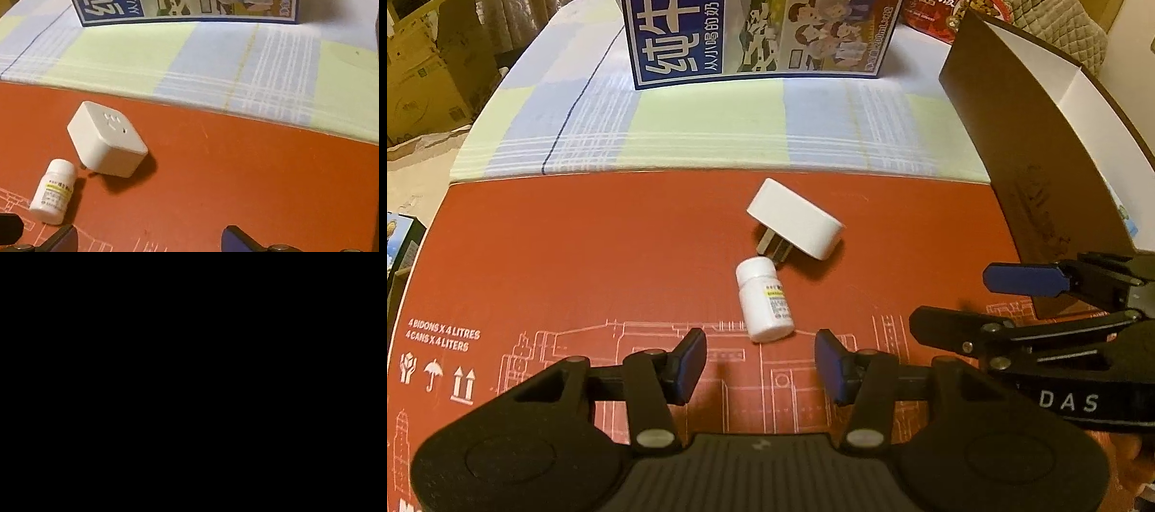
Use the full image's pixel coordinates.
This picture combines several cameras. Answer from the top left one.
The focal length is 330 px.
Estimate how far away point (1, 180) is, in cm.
28.8
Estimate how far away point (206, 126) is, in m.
0.28
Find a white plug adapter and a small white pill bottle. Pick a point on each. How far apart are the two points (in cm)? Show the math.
White plug adapter: at (107, 139), depth ≈ 22.9 cm
Small white pill bottle: at (54, 191), depth ≈ 23.8 cm
Difference across the image ≈ 5.7 cm
Depth difference = 23.8 - 22.9 = 0.9 cm
Straight-line distance = √(difference across the image² + depth difference²) = √(5.7² + 0.9²) = 5.8 cm
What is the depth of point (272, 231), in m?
0.21
